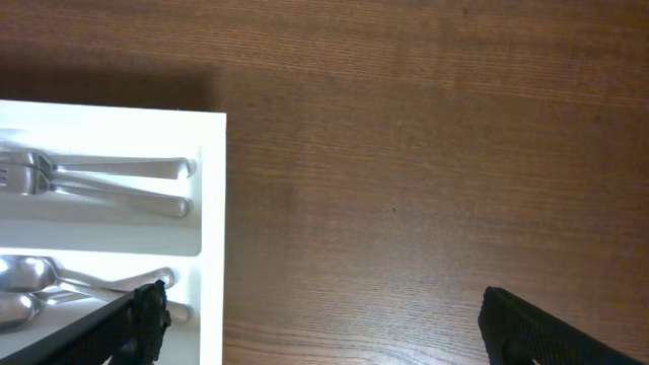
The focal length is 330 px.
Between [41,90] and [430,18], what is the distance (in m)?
0.364

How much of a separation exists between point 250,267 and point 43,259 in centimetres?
19.2

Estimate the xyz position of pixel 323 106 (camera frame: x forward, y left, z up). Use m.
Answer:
(0.302, -0.002, 0.068)

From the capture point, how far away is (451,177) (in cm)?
30.7

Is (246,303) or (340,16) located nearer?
(340,16)

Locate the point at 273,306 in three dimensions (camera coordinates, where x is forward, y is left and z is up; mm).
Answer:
(318, 47, -122)

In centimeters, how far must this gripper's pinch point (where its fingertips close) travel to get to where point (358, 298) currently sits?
23.9

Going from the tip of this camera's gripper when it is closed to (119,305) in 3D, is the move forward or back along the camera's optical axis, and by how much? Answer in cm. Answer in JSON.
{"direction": "back", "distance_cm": 1.9}

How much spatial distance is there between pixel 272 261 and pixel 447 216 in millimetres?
172

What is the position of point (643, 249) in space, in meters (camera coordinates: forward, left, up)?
(0.311, -0.306, -0.065)

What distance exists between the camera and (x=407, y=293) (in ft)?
1.039

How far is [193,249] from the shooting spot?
0.890 ft

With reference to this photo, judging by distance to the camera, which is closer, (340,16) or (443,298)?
(340,16)

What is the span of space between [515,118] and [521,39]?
0.233 feet

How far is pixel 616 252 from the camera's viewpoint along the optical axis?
0.311 metres

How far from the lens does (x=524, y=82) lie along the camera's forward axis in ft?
0.980

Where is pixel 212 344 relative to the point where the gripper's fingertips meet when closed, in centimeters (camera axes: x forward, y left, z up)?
(17.5, 9.0, -10.0)

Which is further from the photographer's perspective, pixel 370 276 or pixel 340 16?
pixel 370 276

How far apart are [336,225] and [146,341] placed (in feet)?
0.769

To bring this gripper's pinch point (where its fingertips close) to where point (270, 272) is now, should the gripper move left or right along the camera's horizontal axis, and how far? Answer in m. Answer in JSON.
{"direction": "left", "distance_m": 0.049}

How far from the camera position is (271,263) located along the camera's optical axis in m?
0.315

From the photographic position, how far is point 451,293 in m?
0.316

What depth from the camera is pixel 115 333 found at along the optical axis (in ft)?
0.236

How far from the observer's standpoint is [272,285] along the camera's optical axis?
31.6 cm

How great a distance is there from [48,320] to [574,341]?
1.347ft
